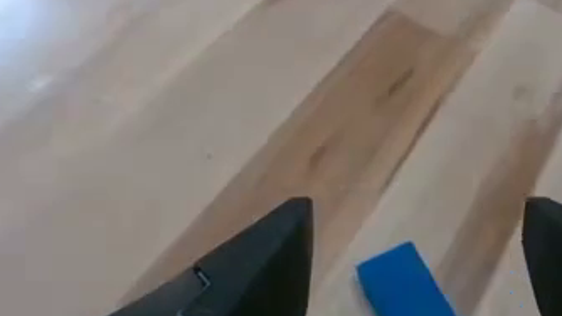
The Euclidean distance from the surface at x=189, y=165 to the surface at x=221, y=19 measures 7 cm.
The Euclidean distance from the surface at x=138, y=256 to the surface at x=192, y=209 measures 2 cm.
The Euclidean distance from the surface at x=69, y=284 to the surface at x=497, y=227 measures 14 cm.
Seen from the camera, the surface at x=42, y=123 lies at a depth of 20 cm.
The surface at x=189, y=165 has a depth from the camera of 20 cm.
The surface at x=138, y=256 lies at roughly 18 cm from the camera.
